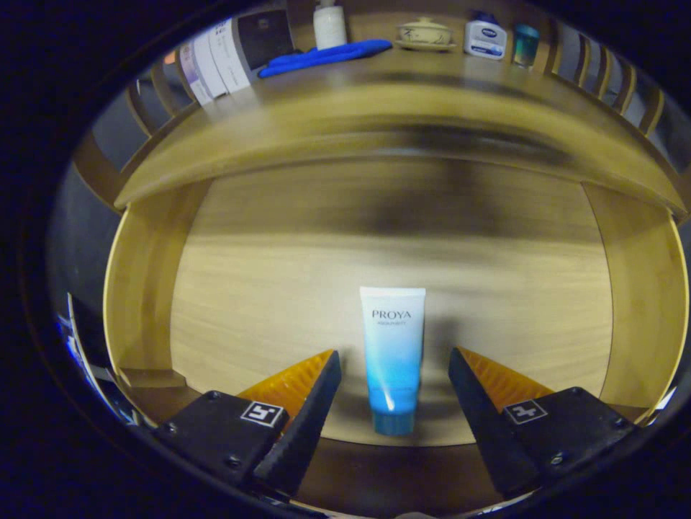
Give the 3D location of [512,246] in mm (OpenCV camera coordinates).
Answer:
(125, -12, 142)

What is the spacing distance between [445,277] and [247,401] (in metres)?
0.148

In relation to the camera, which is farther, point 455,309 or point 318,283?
point 318,283

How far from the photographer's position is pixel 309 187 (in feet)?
0.681

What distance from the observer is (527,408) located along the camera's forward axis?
4.9 centimetres

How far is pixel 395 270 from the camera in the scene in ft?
0.525

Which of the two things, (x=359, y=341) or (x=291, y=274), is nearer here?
(x=359, y=341)

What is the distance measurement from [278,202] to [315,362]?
0.162 meters

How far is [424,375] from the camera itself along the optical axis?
13.0 centimetres

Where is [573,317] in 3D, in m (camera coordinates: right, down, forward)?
(0.171, 0.053, 0.107)

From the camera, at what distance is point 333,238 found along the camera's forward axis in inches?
7.13

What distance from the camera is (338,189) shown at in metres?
0.198

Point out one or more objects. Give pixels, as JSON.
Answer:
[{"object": "countertop", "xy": [390, 116]}, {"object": "white label", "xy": [232, 55]}, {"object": "saucer", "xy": [425, 45]}, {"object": "white-and-blue jar", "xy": [486, 37]}, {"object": "white bottle", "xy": [330, 25]}, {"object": "wooden drawer", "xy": [145, 289]}]

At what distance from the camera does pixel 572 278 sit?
0.117 meters

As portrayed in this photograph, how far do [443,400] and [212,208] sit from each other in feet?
1.024

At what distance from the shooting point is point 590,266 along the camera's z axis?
11.3cm

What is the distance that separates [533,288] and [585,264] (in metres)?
0.070
